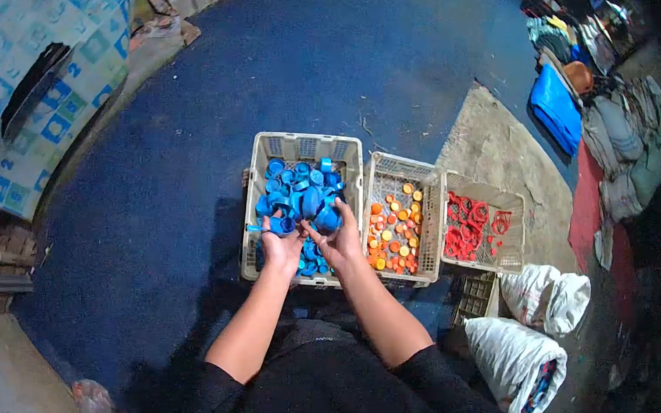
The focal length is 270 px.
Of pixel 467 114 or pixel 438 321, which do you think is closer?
pixel 438 321

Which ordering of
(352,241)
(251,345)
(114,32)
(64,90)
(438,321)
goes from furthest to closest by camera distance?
(438,321)
(114,32)
(64,90)
(352,241)
(251,345)

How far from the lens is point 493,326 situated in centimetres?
99.1

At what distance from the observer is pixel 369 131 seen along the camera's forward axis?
5.216ft

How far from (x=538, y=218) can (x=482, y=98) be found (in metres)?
1.017

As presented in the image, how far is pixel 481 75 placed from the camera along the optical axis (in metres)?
1.815

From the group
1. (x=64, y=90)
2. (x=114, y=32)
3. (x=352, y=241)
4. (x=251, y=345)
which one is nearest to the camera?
(x=251, y=345)

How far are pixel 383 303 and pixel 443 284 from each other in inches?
46.57

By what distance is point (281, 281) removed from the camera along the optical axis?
481mm

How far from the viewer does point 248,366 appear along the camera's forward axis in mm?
375

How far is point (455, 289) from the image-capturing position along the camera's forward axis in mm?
1409

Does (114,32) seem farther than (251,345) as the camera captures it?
Yes

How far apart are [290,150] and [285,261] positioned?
1.693 feet

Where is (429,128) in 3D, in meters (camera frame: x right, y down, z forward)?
(0.667, -0.522, 1.651)

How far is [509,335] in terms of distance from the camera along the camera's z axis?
0.879 metres

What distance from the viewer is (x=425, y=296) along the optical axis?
57.65 inches

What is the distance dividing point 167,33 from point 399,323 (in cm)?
204.8

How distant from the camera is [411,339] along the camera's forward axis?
0.401m

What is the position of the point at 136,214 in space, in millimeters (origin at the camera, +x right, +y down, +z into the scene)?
(-1142, 26, 1302)

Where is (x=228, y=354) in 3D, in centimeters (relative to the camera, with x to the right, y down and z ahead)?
(-16.2, 24.6, 37.3)

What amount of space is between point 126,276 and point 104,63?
4.172 ft

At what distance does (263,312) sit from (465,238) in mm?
945

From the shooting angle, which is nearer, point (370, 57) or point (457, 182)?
point (457, 182)
